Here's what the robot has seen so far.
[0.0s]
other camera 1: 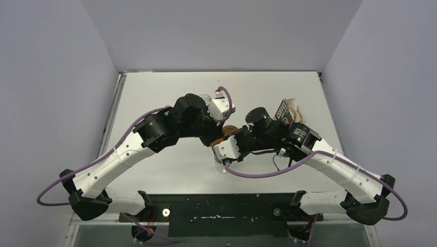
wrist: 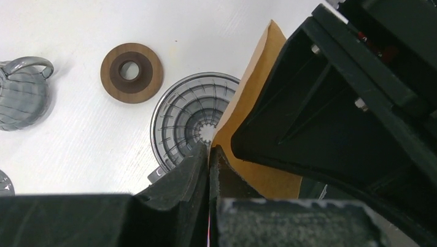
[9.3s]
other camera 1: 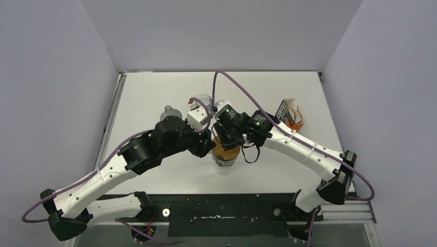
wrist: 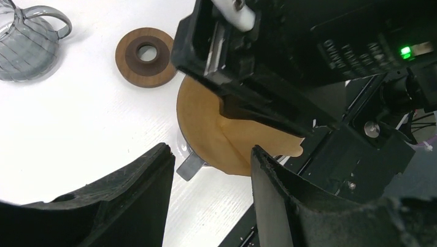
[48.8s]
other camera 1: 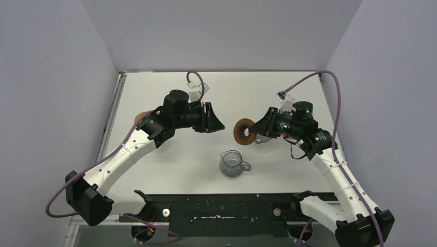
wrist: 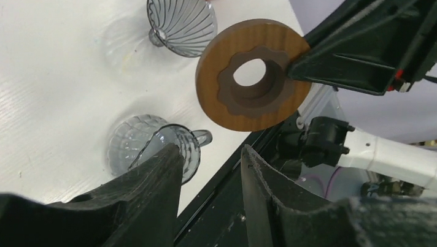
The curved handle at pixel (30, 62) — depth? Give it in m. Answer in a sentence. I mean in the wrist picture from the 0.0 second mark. The distance between the lens and the curved handle at pixel (30, 62) is 0.36 meters.
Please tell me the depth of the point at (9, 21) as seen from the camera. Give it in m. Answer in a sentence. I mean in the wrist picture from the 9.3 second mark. Seen from the camera, the point at (9, 21) lies at a depth of 0.40 meters.
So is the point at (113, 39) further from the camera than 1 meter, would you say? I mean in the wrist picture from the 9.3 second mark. No.
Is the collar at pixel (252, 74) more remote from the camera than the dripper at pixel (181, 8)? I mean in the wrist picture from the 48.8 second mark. Yes.
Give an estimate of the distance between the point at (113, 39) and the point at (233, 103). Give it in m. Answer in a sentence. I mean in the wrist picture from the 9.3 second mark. The point at (233, 103) lies at a distance from the point at (113, 39) of about 0.33 meters.
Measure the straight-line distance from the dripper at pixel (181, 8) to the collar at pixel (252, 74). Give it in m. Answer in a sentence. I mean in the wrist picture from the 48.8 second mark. The actual distance between the dripper at pixel (181, 8) and the collar at pixel (252, 74) is close to 0.21 meters.
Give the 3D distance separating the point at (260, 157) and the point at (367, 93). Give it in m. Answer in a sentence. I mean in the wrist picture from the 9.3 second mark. The distance from the point at (260, 157) to the point at (367, 93) is 0.44 meters.
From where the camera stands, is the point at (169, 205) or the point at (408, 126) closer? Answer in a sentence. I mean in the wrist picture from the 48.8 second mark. The nearer to the camera, of the point at (169, 205) and the point at (408, 126), is the point at (169, 205).
